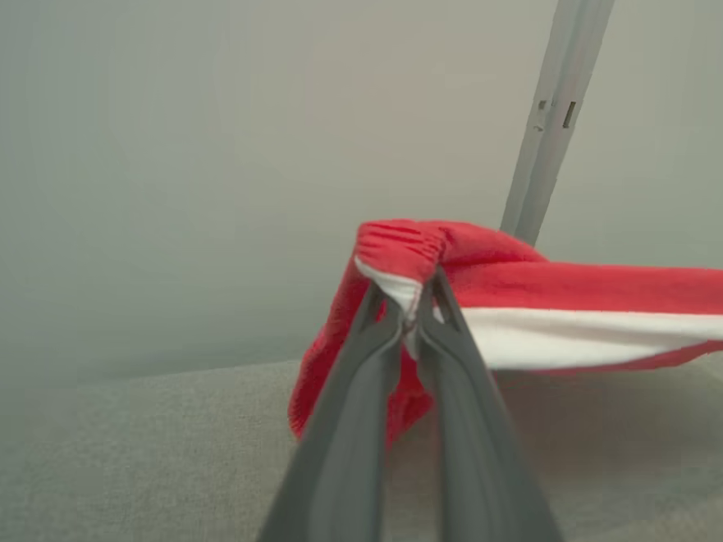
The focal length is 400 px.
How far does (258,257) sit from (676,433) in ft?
1.502

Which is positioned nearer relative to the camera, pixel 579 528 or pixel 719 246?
pixel 579 528

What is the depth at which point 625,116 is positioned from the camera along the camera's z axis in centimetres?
47.6

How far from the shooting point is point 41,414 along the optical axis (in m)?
0.285

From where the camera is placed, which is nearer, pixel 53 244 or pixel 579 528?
pixel 579 528

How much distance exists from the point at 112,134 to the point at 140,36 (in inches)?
4.06

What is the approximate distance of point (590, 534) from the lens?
218 mm

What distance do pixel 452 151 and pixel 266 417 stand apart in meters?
0.356

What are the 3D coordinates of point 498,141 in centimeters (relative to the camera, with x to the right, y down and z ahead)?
(16.8, -15.9, 47.5)

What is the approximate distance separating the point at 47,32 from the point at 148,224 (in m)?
0.205

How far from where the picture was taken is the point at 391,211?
20.03 inches

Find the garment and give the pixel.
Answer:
(647, 289)

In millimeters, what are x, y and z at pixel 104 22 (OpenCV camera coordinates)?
(-234, -227, 363)

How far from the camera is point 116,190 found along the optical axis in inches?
17.85

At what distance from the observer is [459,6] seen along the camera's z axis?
386 mm

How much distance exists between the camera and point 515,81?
436mm

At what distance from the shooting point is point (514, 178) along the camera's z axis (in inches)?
19.91

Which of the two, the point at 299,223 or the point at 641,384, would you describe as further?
the point at 299,223
